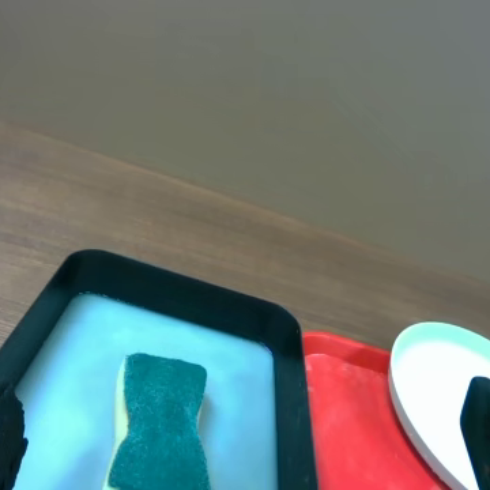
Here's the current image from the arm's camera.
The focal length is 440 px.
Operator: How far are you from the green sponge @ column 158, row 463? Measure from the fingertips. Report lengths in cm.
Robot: Around 15.8 cm, I'd say.
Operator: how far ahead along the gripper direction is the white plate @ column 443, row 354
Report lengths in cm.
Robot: The white plate @ column 443, row 354 is 25.8 cm ahead.
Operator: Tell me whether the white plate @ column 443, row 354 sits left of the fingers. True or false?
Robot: False
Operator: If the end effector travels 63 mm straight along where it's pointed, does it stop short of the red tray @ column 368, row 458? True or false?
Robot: True
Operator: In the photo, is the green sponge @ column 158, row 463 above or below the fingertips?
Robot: In the photo, the green sponge @ column 158, row 463 is below the fingertips.
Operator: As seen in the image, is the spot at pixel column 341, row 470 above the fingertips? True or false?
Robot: False.
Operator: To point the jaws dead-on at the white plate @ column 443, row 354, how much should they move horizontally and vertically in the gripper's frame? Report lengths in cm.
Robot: You'd move 19.0 cm right and 20.3 cm down.
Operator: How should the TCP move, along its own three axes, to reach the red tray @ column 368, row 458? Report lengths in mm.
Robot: You'd move 90 mm right, 200 mm down and 144 mm forward.
